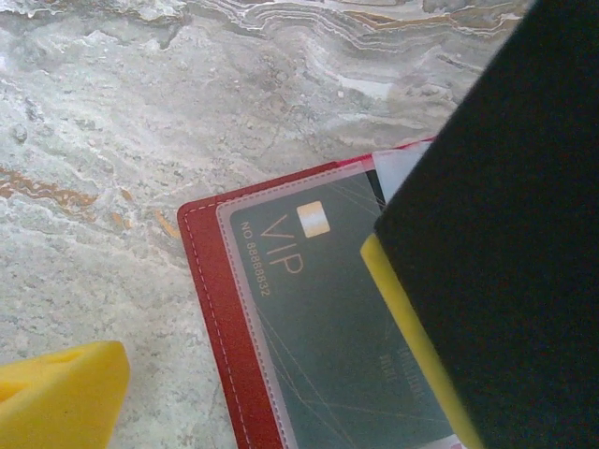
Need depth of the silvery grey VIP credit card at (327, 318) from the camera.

11.8 cm.

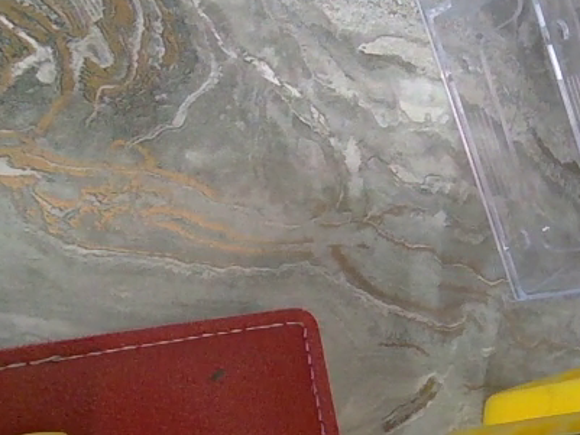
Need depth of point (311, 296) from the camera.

14.3 cm.

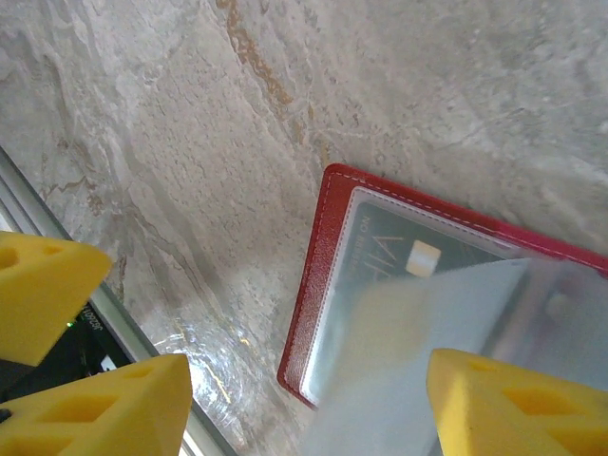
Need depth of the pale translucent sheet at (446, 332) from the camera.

11.4 cm.

